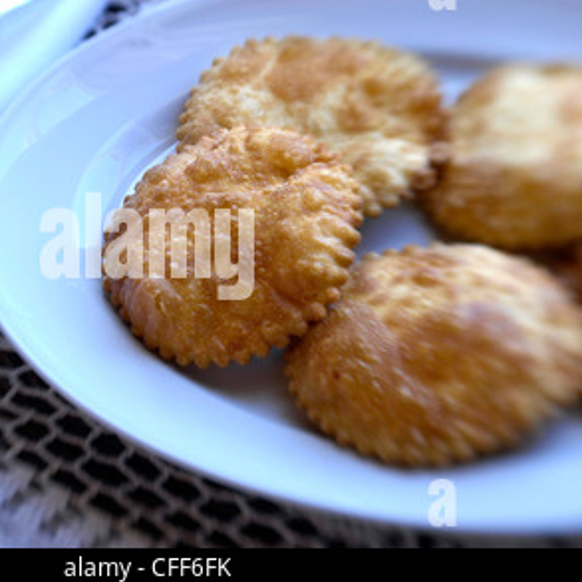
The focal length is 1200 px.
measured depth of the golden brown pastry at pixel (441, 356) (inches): 11.2
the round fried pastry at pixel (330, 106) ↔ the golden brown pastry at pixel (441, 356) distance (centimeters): 9.8
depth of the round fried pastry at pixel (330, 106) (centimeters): 35.2
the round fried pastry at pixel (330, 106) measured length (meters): 0.072
